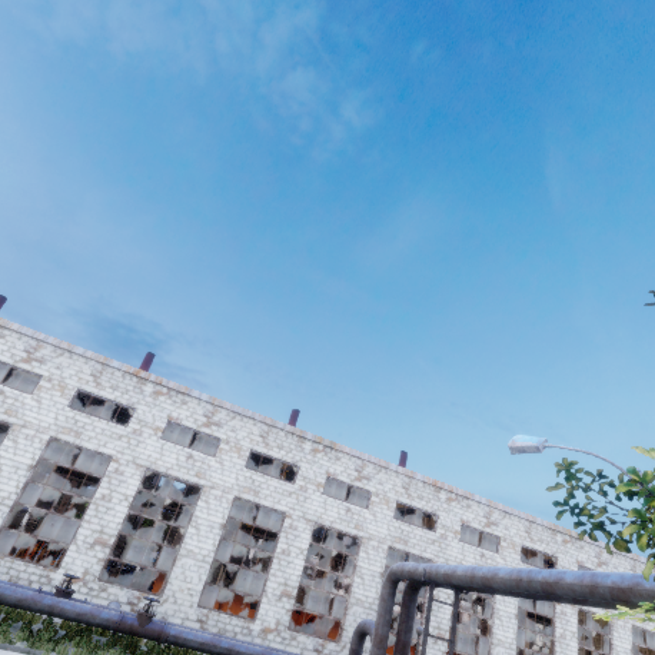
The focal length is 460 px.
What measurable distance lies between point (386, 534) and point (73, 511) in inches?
1012

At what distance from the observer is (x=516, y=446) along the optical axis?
1069cm

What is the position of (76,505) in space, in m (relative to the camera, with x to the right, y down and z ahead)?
(-19.82, 14.31, 35.45)

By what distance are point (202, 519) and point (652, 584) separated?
1890cm

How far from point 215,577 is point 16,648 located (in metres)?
26.5

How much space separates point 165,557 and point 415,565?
2825 centimetres

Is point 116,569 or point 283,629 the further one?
point 116,569

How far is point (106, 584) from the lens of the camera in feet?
63.5

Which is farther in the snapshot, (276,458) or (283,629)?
(276,458)

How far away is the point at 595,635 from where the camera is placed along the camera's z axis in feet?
137

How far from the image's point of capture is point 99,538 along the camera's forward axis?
20.0 metres

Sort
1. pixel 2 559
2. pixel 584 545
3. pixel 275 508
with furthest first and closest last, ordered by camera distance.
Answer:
1. pixel 584 545
2. pixel 275 508
3. pixel 2 559

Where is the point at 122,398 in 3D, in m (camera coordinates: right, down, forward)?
(-10.30, 3.73, 22.93)

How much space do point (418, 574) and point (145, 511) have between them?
99.3 feet

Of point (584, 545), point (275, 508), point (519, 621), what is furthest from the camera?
point (519, 621)

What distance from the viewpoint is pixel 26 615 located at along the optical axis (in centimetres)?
1686

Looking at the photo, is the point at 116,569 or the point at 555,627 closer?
the point at 555,627

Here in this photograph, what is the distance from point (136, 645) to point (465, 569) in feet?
41.5

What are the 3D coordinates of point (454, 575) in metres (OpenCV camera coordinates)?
(3.85, 7.63, 13.29)

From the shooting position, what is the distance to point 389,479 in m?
26.2

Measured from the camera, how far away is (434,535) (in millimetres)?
25652

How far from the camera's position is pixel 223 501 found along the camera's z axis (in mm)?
22482

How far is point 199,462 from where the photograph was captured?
22886 mm
